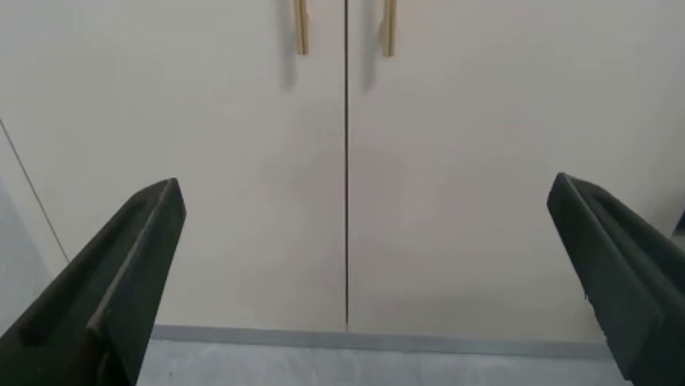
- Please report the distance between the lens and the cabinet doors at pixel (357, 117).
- 53.1 cm
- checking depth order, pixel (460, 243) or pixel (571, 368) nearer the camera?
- Pixel (460, 243)
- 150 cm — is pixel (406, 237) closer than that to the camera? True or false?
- True
